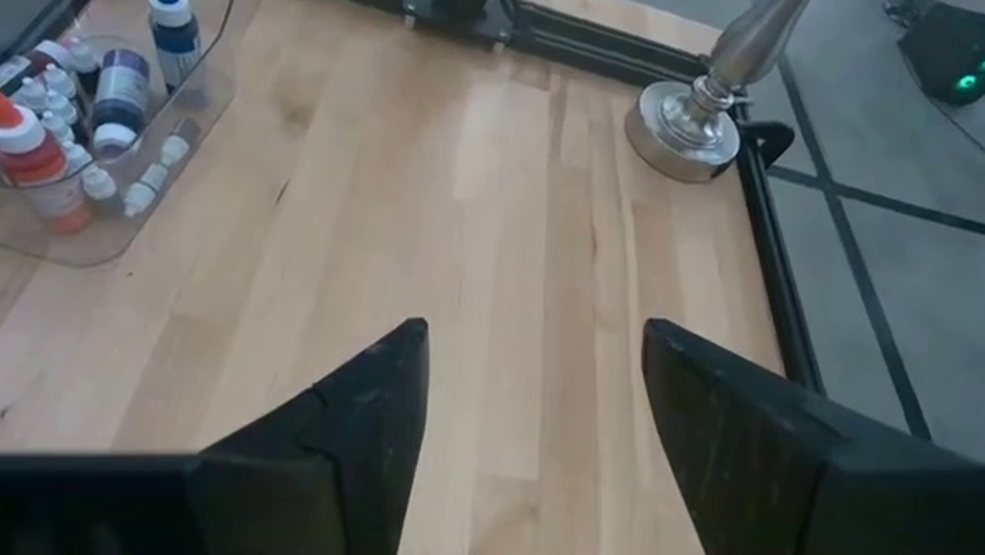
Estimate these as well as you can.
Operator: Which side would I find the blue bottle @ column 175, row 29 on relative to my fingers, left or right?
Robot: left
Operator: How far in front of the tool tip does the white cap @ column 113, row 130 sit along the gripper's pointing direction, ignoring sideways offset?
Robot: 32.3 centimetres
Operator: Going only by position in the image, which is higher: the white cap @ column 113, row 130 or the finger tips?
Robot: the white cap @ column 113, row 130
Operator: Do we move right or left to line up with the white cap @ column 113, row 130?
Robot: left
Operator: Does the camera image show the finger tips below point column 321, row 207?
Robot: yes
